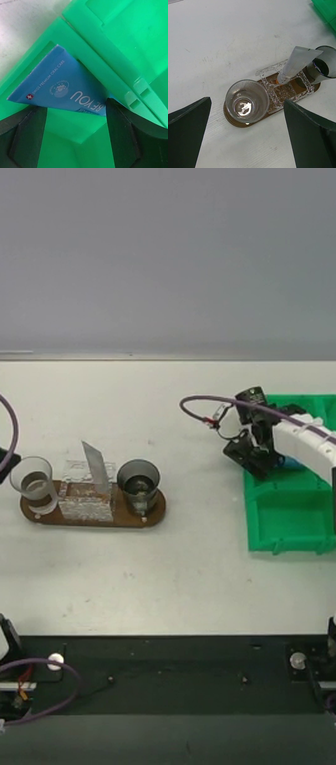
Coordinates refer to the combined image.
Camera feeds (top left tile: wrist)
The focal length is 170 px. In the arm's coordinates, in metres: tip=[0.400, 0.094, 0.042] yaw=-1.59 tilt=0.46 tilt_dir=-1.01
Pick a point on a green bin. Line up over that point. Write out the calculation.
Green bin: pixel (147, 30)
Where the gripper would land: (75, 101)
Offset right in the picture ≈ 0.095 m
Offset up in the picture ≈ 0.044 m
Picture right, in the arm's axes = (cos(yaw), sin(yaw)) = (cos(-1.59), sin(-1.59)) = (-0.019, -1.000)
Picture up, in the arm's axes = (-sin(yaw), cos(yaw)) = (1.000, -0.019)
Move = offset right × picture right + offset up × picture up = 0.095 × (-0.019, -1.000) + 0.044 × (1.000, -0.019) = (0.042, -0.096) m
Target = tip + move = (0.400, 0.094) + (0.042, -0.096) = (0.442, -0.002) m
Length of the move = √(0.042² + (-0.096)²) = 0.105 m
Lined up before moving (within 0.02 m)? 0.105 ≥ 0.02, so no
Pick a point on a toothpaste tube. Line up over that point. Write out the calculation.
Toothpaste tube: pixel (56, 89)
Where the gripper would land: (75, 101)
Offset right in the picture ≈ -0.021 m
Offset up in the picture ≈ 0.035 m
Picture right, in the arm's axes = (cos(yaw), sin(yaw)) = (cos(-1.59), sin(-1.59)) = (-0.019, -1.000)
Picture up, in the arm's axes = (-sin(yaw), cos(yaw)) = (1.000, -0.019)
Move = offset right × picture right + offset up × picture up = -0.021 × (-0.019, -1.000) + 0.035 × (1.000, -0.019) = (0.035, 0.020) m
Target = tip + move = (0.400, 0.094) + (0.035, 0.020) = (0.435, 0.114) m
Length of the move = √(0.035² + 0.020²) = 0.040 m
Lined up before moving (within 0.02 m)? 0.040 ≥ 0.02, so no
